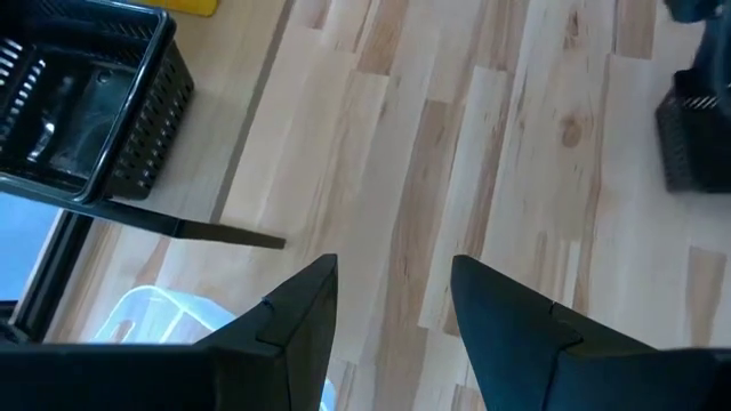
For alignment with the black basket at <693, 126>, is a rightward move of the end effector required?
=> Yes
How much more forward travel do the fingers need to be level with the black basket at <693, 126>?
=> Around 24.9 cm to go.
